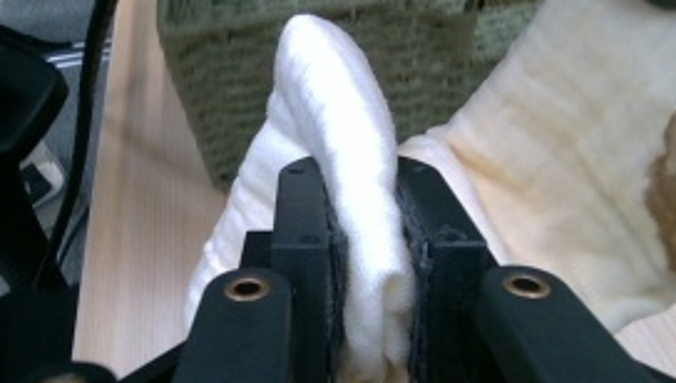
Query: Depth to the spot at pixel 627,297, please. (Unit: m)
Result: 0.149 metres
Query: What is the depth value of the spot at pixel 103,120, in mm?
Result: 358 millimetres
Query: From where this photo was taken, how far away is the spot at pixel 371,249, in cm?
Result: 8.3 centimetres
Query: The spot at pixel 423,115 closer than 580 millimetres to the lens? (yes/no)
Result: yes
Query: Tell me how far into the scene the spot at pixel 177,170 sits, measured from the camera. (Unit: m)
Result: 0.334 metres
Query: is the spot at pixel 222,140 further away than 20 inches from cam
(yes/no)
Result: no
